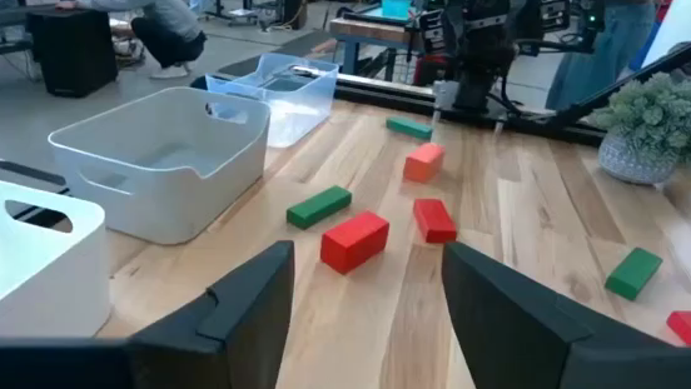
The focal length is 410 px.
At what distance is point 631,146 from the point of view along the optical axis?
53.3 cm

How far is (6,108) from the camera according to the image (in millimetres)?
2881

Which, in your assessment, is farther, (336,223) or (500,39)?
(500,39)

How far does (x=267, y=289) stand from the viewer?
76mm

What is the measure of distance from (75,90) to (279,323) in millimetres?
3813

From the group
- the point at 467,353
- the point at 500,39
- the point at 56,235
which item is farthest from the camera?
the point at 500,39

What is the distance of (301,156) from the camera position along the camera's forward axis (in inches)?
21.28

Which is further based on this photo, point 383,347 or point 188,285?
point 188,285

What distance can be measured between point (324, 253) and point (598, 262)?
0.896ft

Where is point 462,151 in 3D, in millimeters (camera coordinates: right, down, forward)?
(175, -64, 609)

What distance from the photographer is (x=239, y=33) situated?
15.846 feet

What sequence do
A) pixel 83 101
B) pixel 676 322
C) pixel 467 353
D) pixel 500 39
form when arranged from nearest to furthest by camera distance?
1. pixel 467 353
2. pixel 676 322
3. pixel 500 39
4. pixel 83 101

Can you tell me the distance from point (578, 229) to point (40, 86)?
13.552ft

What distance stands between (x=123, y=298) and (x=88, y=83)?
11.793 ft

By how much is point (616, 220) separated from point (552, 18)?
26.1 cm

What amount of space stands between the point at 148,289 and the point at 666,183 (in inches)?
26.45

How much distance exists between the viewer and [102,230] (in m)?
0.248

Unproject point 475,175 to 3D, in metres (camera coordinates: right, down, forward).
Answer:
(0.172, -0.025, 0.542)

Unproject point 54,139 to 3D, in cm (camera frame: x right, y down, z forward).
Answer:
(-25.3, -4.8, 34.4)

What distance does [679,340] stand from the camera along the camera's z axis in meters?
0.321

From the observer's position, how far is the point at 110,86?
11.357 feet

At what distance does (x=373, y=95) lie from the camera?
2.487 feet

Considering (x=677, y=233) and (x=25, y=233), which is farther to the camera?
(x=677, y=233)
